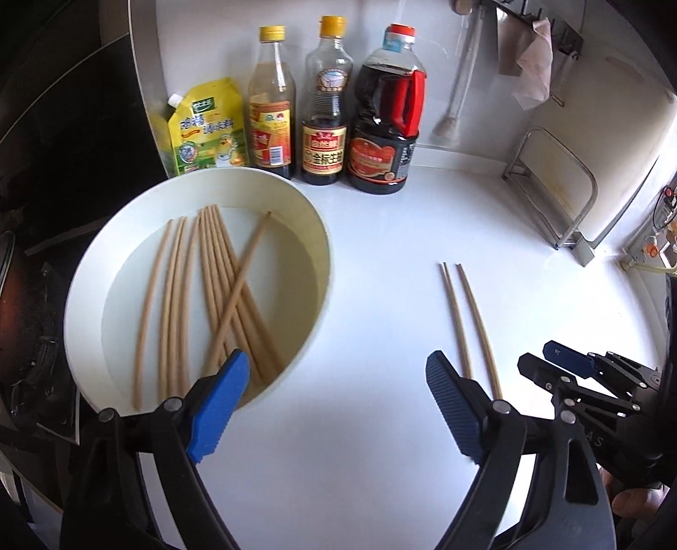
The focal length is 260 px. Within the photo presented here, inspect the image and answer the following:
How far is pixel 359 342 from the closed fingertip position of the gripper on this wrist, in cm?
12.4

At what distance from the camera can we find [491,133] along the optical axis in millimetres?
394

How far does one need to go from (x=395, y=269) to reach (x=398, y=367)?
0.390 feet

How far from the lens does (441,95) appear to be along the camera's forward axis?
0.334 m

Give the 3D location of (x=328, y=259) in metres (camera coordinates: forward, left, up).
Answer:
(0.209, 0.007, 0.019)

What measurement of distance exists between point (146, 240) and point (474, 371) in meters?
0.426

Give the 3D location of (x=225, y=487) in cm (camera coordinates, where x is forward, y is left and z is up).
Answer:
(15.9, 9.9, -17.9)

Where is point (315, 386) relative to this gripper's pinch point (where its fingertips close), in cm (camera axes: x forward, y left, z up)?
(9.2, 2.0, -5.9)

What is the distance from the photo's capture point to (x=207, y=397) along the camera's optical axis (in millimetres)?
75

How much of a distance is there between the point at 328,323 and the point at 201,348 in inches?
4.99

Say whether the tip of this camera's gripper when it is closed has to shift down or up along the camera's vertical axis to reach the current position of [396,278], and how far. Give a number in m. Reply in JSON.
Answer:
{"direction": "up", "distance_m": 0.040}

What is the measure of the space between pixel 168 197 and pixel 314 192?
21.2 cm

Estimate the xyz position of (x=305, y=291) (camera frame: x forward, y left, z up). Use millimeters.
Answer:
(250, 32, -8)

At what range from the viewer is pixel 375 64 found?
0.234m

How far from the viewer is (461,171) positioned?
0.460m

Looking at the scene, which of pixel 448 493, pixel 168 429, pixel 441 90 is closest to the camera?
pixel 168 429

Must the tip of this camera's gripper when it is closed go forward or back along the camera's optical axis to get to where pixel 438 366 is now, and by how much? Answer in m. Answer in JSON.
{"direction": "back", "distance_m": 0.030}

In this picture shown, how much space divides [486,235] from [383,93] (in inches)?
10.24

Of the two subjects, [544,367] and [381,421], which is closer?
[544,367]

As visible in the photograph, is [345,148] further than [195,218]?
Yes

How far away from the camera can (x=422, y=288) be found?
292mm

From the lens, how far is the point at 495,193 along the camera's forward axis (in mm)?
435

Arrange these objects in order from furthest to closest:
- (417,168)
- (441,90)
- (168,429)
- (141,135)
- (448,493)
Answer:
(417,168) → (441,90) → (141,135) → (448,493) → (168,429)

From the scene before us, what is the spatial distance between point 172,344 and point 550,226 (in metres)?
0.615

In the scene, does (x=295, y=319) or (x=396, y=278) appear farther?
(x=396, y=278)

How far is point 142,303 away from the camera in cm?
22.5

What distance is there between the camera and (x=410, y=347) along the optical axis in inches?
9.89
